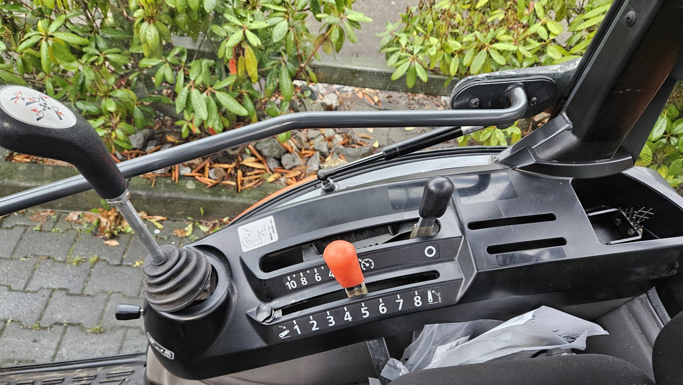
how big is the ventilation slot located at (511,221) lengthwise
I'd say 12 centimetres.

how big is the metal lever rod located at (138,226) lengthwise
I'd say 8 centimetres.

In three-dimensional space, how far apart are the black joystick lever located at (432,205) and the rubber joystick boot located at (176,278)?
I get 31 centimetres.

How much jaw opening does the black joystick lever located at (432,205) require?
Around 3 centimetres, I'd say.

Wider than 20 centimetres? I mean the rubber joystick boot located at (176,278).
Nope

